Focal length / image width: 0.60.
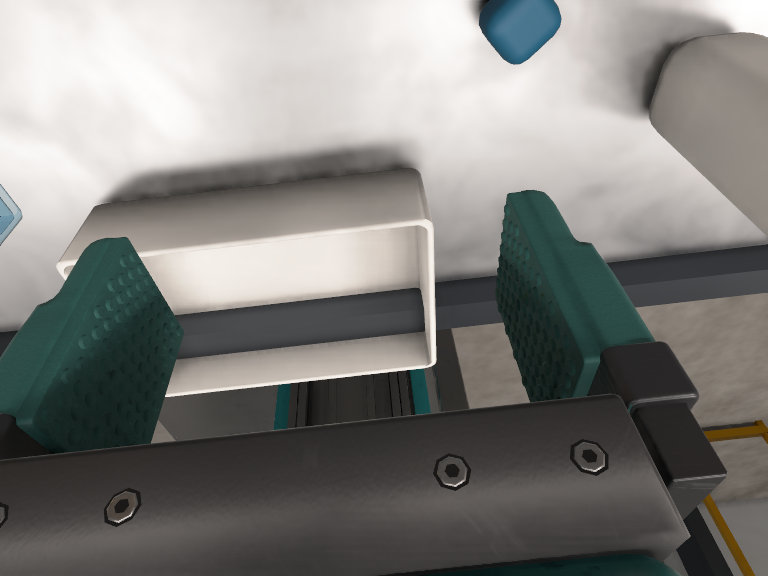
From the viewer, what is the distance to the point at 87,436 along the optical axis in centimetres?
9.5

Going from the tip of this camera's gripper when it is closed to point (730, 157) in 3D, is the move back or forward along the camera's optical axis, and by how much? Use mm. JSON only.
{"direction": "forward", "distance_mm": 70}

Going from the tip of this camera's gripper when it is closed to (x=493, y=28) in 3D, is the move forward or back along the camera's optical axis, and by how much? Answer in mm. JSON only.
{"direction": "forward", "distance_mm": 77}

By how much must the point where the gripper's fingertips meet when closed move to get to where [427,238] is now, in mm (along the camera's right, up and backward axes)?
(39, 21, -120)

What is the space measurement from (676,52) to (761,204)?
9.5 centimetres

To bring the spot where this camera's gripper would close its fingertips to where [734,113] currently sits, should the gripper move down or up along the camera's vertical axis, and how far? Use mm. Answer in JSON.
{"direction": "up", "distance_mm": 68}

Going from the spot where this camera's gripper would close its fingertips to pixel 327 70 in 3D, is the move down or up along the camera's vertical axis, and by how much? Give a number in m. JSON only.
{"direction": "up", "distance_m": 0.105}

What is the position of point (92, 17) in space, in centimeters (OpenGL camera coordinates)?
(-13.4, 12.4, -21.5)

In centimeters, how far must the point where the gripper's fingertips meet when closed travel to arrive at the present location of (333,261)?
19.5

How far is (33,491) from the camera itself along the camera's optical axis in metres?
0.064

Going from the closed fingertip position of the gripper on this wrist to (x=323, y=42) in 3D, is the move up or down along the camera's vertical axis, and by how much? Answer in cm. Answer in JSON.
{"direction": "up", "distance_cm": 11.5}

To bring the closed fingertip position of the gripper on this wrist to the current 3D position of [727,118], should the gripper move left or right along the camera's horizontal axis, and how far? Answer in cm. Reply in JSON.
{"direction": "right", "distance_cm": 16.2}

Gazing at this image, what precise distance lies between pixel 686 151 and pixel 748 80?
40mm

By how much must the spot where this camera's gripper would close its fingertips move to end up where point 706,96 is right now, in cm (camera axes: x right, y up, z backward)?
(16.0, 8.1, -8.1)

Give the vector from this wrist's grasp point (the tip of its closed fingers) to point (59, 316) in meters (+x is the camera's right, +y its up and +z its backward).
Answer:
(-0.052, -0.011, 0.033)

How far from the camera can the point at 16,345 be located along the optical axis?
3.65 inches

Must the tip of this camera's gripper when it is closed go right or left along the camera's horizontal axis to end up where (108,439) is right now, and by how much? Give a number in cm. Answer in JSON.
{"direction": "left", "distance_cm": 4.3}

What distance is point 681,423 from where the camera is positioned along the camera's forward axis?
70mm

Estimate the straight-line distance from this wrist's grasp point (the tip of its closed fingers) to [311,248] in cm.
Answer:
18.9

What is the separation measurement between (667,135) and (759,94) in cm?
5.5
